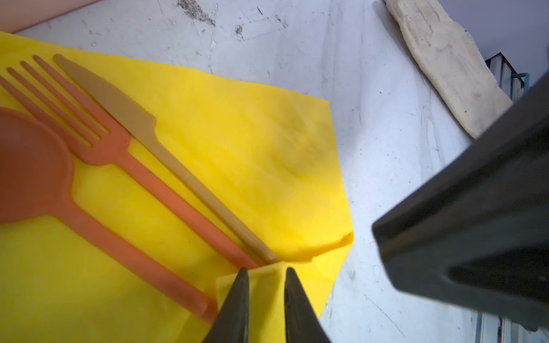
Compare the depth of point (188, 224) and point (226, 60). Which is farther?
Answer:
point (226, 60)
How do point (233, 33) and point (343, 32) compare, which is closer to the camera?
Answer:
point (233, 33)
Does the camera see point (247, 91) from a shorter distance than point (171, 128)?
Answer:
no
